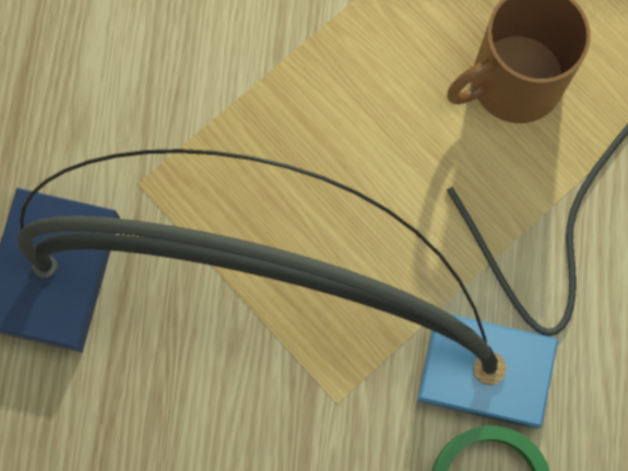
- camera to the mug seen at x=531, y=48 distance pls
Measure in inches. Don't use digits.
- forty-two inches
- How far does the camera sit from pixel x=433, y=439 in inches? Don't use digits.
- forty inches
- From this vantage point, how far off is pixel x=578, y=38 in inches? Don't use digits.
- thirty-nine inches
- Estimate depth: pixel x=450, y=18. Measure in inches. Don't use digits.
- forty-three inches
